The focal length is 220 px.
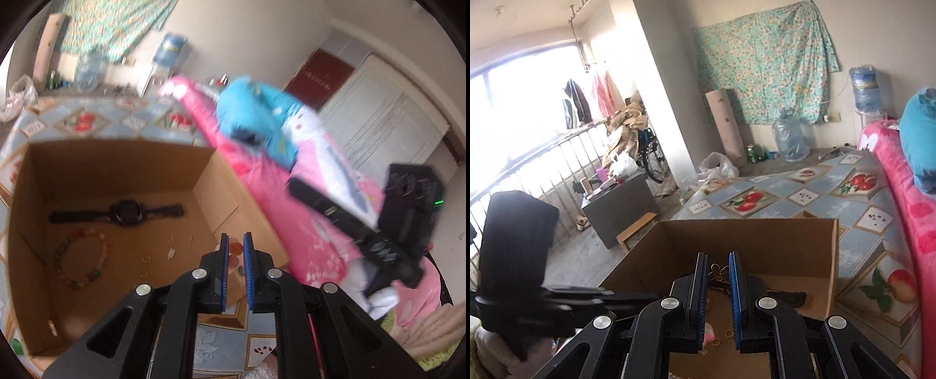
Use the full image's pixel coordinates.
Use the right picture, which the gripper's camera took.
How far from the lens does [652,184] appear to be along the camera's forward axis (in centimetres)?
225.3

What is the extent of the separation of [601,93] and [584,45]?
3.194ft

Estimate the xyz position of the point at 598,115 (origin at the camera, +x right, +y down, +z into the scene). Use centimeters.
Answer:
(-119.1, -84.5, 227.4)

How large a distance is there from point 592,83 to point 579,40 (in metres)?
0.948

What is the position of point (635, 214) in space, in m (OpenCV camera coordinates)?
(-0.504, 0.183, 1.616)

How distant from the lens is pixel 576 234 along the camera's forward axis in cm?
223.6

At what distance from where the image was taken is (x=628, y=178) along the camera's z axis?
1642mm

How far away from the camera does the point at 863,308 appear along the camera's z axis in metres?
0.198

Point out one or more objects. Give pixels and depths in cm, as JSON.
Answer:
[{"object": "blue fruit-print cover", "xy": [788, 193], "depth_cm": 54.4}, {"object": "grey cabinet", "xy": [621, 207], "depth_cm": 157.1}]

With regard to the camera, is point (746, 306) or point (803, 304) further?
point (803, 304)

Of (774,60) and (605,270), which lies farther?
(774,60)

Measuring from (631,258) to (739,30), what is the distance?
83.54 inches

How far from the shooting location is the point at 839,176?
511 mm

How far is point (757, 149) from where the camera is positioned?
7.072ft

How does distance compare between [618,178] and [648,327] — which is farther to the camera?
[618,178]

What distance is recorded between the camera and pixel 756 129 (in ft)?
6.946

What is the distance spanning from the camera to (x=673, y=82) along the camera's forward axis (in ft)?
5.875

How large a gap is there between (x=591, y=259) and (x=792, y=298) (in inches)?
67.72
